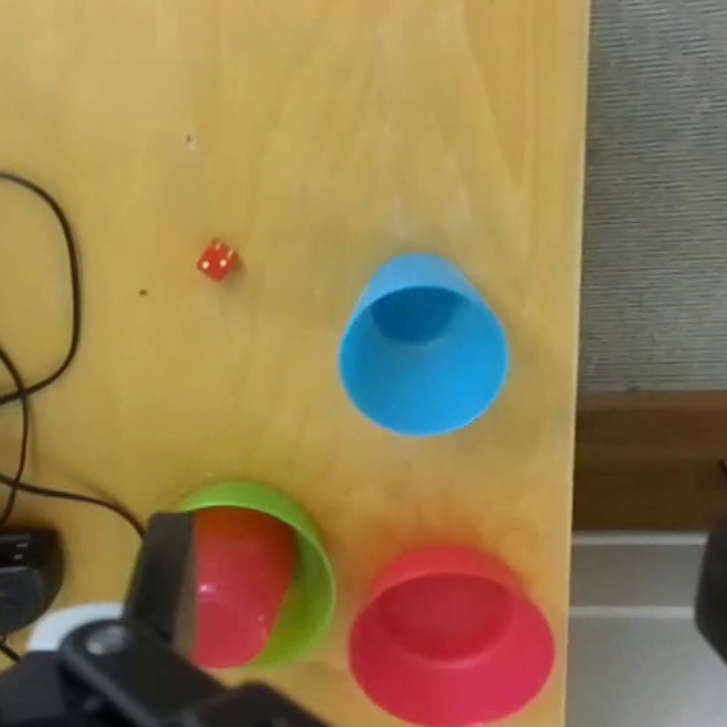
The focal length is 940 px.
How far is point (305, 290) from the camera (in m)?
0.50
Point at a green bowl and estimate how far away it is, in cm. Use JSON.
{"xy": [307, 607], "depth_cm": 57.9}
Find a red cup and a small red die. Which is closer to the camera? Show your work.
Red cup: at (449, 632), depth ~ 59.8 cm
Small red die: at (216, 263), depth ~ 49.4 cm
Depths: 49.4 < 59.8
Closer: small red die
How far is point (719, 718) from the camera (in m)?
0.96
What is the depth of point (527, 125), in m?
0.45
